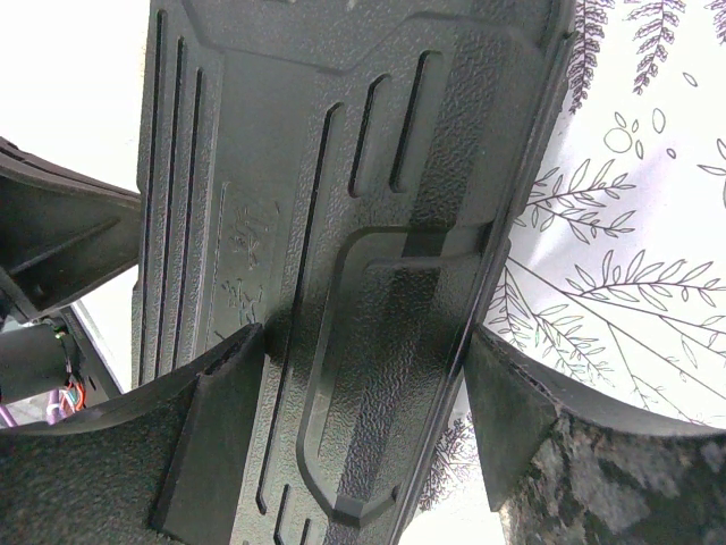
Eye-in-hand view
Operator: In this photo, does point <398, 451> lie less than 7 cm from the point the shot was taken from?
Robot: no
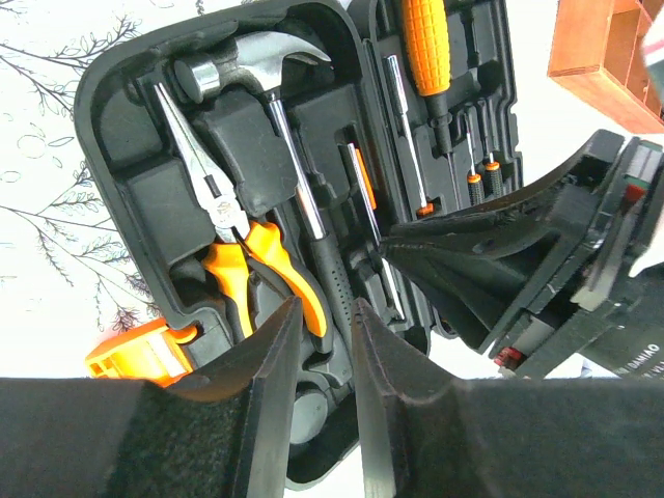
Operator: In this photo, does point <97, 193> lie less than 27 cm from the point the shot was taken from?
Robot: yes
